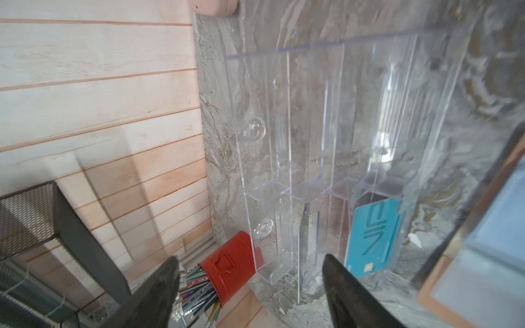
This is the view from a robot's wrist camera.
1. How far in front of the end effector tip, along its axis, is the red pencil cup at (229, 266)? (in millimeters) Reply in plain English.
The remaining forward travel before the fingers are even with the red pencil cup at (229, 266) is 188 mm.
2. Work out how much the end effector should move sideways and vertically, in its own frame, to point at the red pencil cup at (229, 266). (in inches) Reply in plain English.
To center the red pencil cup at (229, 266) on the tool axis, the gripper moves 1.9 in left and 10.4 in down.
